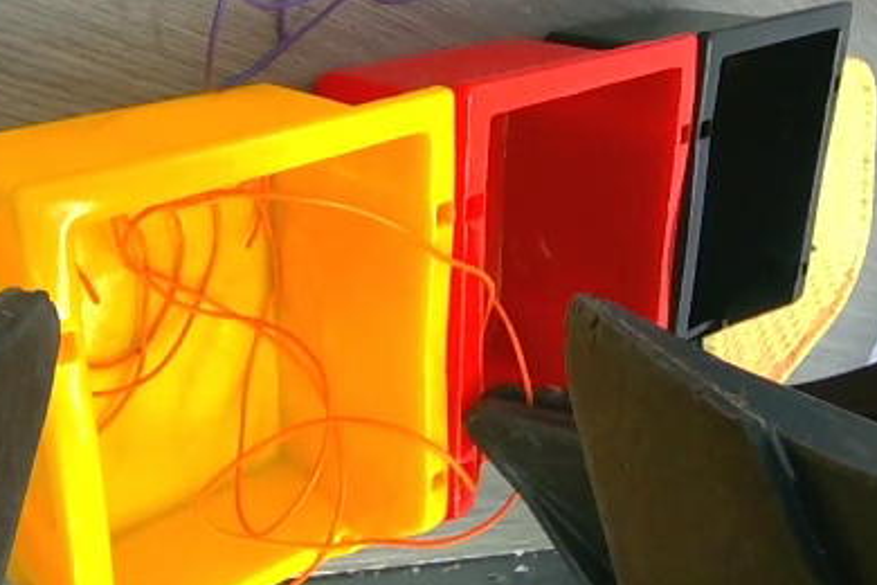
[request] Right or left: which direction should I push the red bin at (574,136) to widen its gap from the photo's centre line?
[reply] right
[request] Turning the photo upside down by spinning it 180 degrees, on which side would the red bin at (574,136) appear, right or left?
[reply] left
